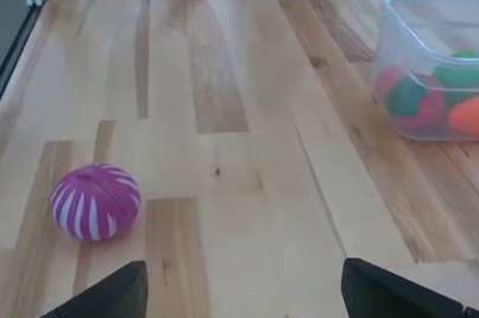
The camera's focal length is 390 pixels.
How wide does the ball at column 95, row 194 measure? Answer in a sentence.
That'd be about 5.4 centimeters.
